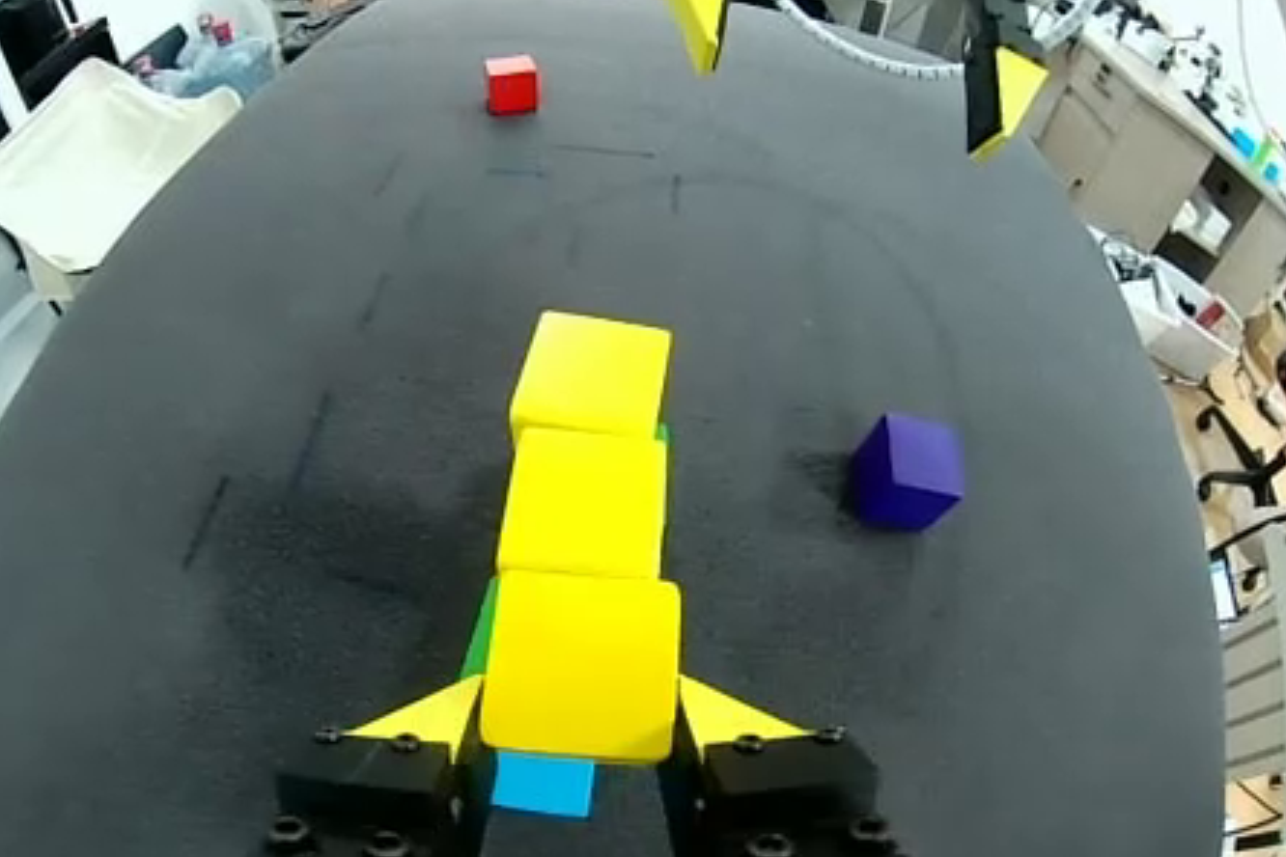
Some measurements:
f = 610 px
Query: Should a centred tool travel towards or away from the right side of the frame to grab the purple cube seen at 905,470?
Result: towards
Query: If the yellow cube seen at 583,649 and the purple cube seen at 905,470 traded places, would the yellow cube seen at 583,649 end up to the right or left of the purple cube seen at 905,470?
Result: right
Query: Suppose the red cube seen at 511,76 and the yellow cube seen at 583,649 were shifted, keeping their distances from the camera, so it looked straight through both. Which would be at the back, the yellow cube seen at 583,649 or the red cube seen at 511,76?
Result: the red cube
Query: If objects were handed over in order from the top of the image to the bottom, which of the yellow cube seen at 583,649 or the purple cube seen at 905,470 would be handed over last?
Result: the yellow cube
